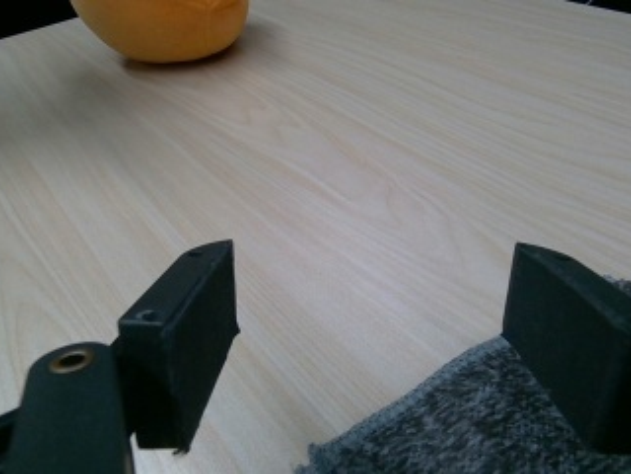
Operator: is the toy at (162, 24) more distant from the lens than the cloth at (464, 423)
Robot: Yes
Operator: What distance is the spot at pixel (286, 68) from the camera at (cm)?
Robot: Roughly 36.8 cm from the viewpoint.
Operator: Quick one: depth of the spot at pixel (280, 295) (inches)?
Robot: Around 7.8 in.
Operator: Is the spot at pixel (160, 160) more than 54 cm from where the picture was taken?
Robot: No
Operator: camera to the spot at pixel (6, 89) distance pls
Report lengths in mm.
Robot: I'd estimate 383 mm.
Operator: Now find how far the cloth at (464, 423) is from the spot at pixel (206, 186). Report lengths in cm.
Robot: ~19.3 cm
